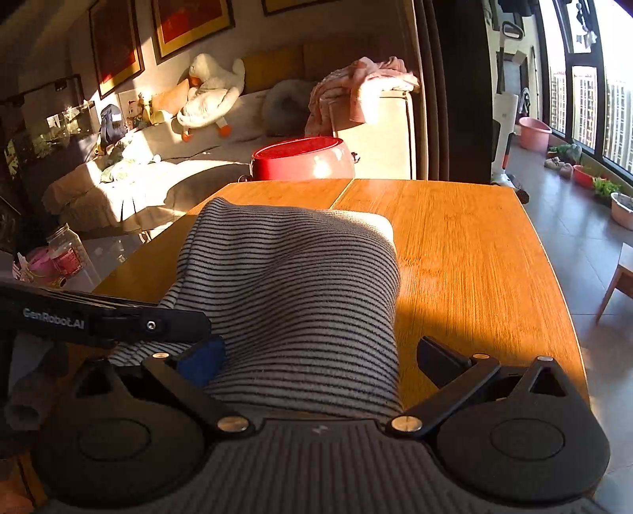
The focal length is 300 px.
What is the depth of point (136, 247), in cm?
72.4
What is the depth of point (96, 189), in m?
1.532
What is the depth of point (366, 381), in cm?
10.3
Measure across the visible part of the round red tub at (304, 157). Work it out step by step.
Real size ≈ 23.1 cm
Opposite edges: (250, 161), (352, 156)
Size in pixels = sqrt((352 - 250)^2 + (161 - 156)^2) = 102 px
